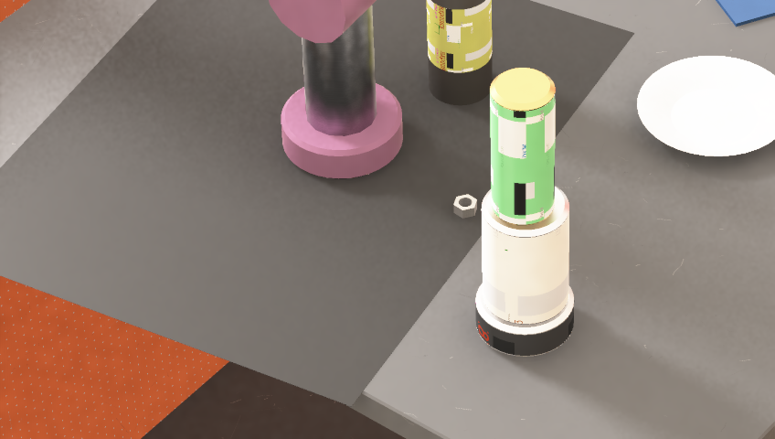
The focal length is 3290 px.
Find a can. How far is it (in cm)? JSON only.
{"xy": [523, 145], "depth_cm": 268.1}
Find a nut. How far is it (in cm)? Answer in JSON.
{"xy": [462, 209], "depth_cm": 296.3}
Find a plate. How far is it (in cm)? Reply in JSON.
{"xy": [710, 105], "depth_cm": 306.8}
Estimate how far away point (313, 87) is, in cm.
297.7
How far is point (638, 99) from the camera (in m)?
3.057
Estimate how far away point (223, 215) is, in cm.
298.2
